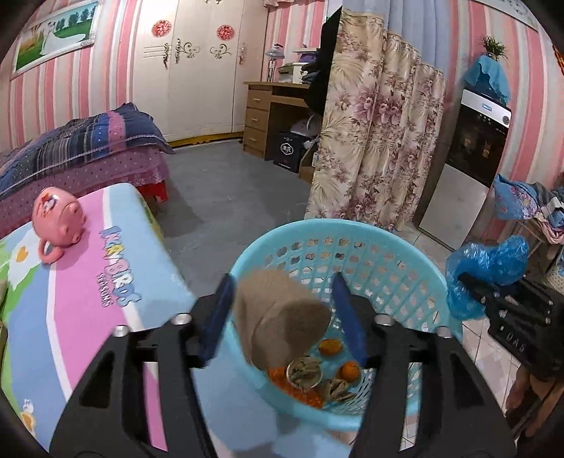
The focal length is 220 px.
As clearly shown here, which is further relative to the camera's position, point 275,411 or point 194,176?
point 194,176

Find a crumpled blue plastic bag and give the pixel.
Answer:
(486, 264)

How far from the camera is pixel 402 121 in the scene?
2.163ft

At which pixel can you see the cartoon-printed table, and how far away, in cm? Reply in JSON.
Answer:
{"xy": [106, 282], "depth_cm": 16.5}

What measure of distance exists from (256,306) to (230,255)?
857mm

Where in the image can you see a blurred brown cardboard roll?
(282, 317)

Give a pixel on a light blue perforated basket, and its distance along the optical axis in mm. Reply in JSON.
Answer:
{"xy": [353, 227], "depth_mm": 284}

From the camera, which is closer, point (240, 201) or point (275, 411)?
point (275, 411)

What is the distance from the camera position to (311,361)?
0.31m

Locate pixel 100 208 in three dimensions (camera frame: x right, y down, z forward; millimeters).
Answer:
(-288, -26, 256)

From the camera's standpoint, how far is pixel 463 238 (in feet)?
3.39

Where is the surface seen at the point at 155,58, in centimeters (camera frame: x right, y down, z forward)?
(-125.0, -163.8, 139.9)

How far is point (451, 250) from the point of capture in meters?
1.11

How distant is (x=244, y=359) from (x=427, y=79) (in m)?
1.11

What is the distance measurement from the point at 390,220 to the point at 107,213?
115.7cm

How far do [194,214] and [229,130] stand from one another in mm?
1701

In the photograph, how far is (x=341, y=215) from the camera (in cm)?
72.1

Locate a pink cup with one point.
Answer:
[58,220]

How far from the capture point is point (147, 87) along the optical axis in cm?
153.5

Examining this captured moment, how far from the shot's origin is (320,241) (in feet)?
0.95

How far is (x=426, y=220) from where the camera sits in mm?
1220

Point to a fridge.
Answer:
[472,148]

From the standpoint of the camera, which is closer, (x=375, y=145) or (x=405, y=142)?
(x=375, y=145)
